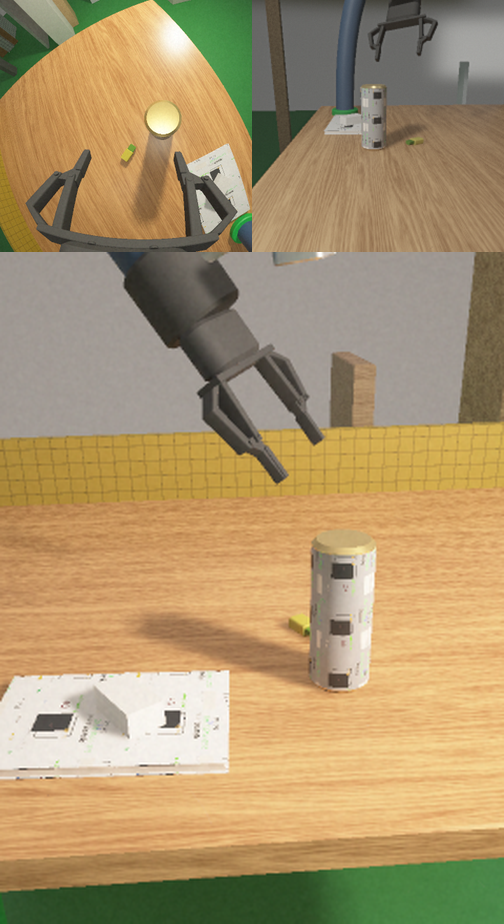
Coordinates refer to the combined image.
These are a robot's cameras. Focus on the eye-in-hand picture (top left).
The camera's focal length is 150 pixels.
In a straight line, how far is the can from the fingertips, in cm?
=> about 7.7 centimetres
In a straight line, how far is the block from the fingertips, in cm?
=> about 23.9 centimetres
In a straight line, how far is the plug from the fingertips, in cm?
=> about 18.0 centimetres
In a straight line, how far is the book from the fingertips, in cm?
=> about 29.8 centimetres
